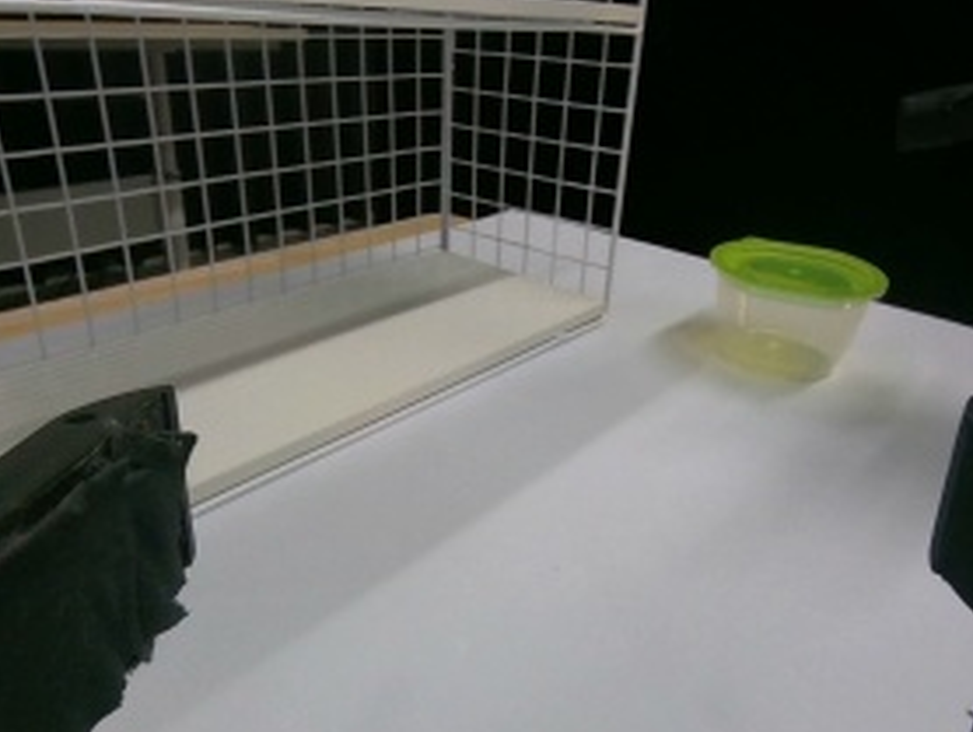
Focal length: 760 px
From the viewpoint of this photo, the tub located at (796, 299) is 16.8 in away.
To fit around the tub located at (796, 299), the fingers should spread 3.1 in.
